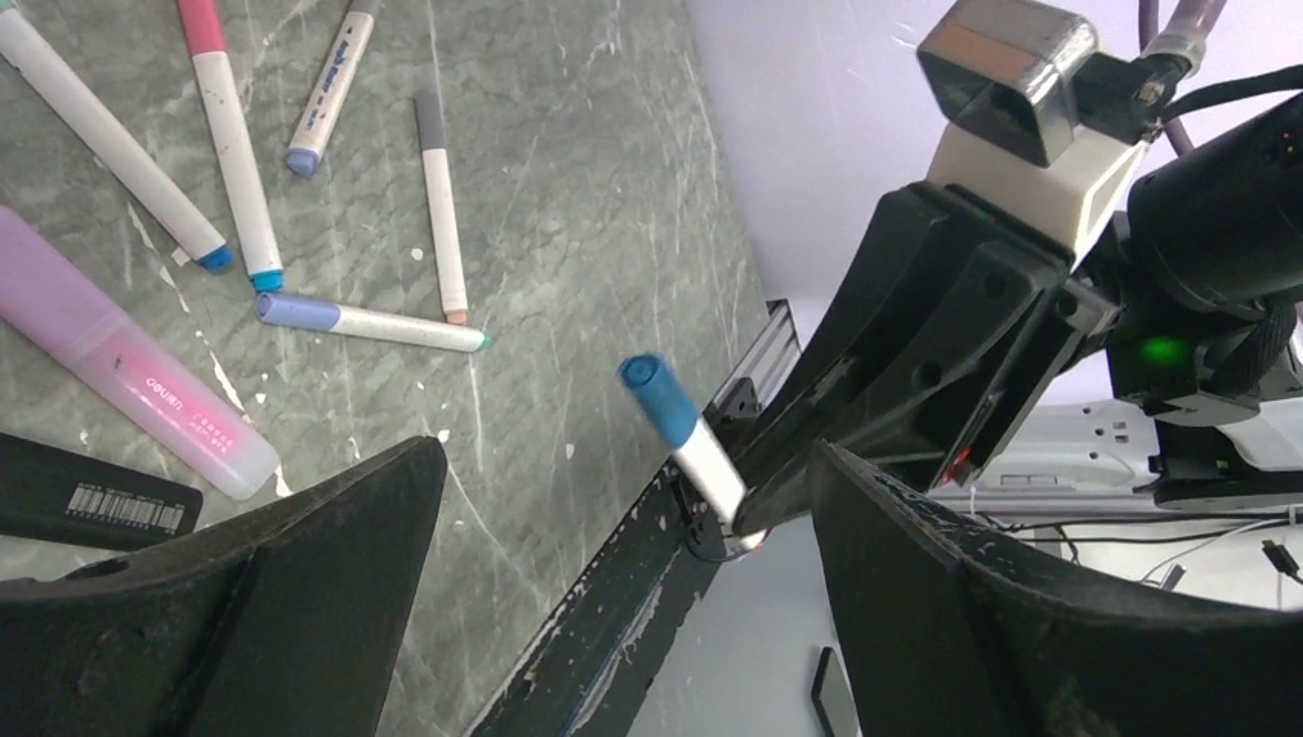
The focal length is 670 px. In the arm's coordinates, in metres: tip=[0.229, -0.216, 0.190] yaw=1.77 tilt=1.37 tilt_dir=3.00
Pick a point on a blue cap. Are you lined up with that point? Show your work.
Blue cap: at (649, 376)
Going straight down, the gripper lands at: (213, 489)
Gap right in the picture: about 0.013 m
Gap up in the picture: about 0.021 m
Picture right, in the arm's axes = (cos(yaw), sin(yaw)) = (cos(1.77), sin(1.77)) = (-0.198, 0.980)
Picture up, in the arm's axes = (-sin(yaw), cos(yaw)) = (-0.980, -0.198)
Move = gap right * picture right + gap up * picture up = 0.013 * (-0.198, 0.980) + 0.021 * (-0.980, -0.198) = (-0.023, 0.009) m
Goal = tip + move = (0.229, -0.216) + (-0.023, 0.009) = (0.206, -0.207) m
Distance to move = sqrt((-0.023)^2 + 0.009^2) = 0.025 m
Lined up (within 0.02 m)? 0.025 >= 0.02, so no
